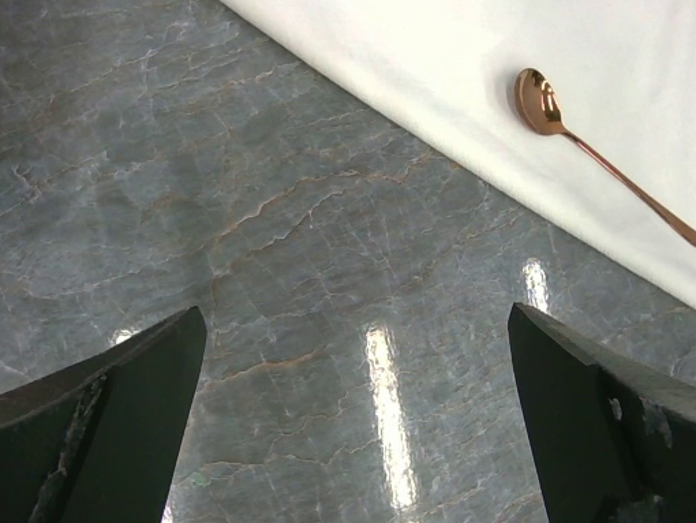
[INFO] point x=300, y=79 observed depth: 35.6 centimetres
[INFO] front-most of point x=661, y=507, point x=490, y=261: point x=661, y=507
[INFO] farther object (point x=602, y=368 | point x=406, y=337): point x=406, y=337
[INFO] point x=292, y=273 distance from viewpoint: 34.2 centimetres
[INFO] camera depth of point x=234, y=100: 34.4 centimetres
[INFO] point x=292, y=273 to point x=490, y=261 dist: 14.0 centimetres
